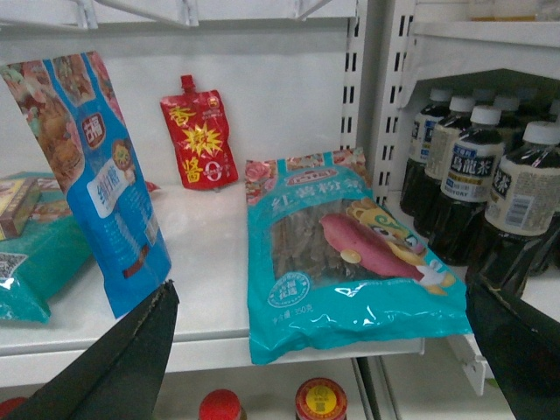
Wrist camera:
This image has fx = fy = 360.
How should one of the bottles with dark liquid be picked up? Grip firmly and keep it upright.
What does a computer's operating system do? It manages the computer's hardware and lets other programs run on it.
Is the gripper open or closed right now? The gripper is open, with its two jaws spread wide apart.
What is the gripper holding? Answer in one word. Nothing
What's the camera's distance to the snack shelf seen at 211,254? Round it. approx. 43 centimeters
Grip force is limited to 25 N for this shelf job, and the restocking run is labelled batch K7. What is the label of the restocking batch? The restocking run is labelled batch K7.
